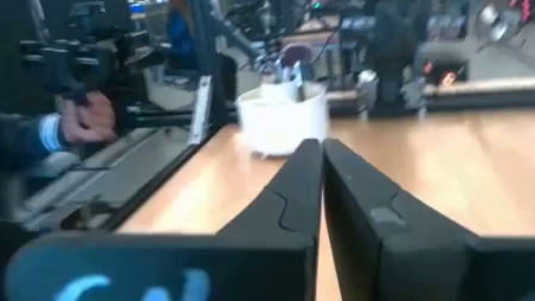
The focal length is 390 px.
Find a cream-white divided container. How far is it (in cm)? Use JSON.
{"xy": [281, 122], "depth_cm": 59.0}
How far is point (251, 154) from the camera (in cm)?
66.2
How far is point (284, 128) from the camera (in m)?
0.593
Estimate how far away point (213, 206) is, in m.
0.508
